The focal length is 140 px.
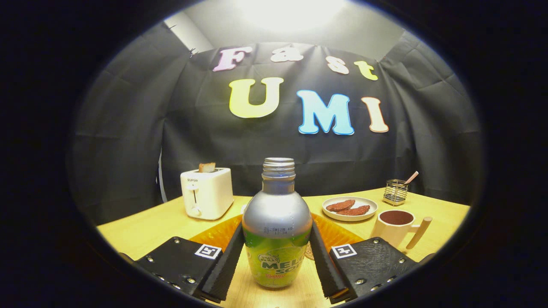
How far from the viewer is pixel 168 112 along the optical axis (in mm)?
652

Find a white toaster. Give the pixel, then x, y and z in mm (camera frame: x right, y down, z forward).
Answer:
(207,193), at (-195, 108, 340)

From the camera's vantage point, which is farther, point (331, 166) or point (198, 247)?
point (331, 166)

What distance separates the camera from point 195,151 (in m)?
0.67

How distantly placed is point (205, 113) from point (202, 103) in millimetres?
82

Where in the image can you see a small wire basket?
(395, 192)

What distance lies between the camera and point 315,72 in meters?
0.71

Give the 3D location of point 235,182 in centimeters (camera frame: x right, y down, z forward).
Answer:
(-21.3, 12.8, 66.9)

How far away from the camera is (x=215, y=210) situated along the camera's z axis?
355 mm

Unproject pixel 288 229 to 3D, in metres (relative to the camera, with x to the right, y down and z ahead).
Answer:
(0.007, 0.060, 0.092)

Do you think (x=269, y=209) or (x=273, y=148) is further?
(x=273, y=148)

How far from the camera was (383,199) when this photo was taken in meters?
0.43

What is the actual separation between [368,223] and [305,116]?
62.3 centimetres

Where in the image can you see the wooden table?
[145,229]

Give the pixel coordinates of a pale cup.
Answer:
(396,229)

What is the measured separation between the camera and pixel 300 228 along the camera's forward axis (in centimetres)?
9.6

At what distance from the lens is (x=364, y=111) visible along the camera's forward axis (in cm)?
72.4

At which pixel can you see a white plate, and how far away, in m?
(349,208), 0.410 m

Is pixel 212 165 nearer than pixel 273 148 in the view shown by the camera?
Yes

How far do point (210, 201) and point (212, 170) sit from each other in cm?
14.1

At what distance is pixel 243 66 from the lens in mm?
689

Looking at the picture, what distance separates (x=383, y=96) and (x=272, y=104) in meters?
0.87

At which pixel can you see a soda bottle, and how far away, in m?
(277, 231), 0.091 m
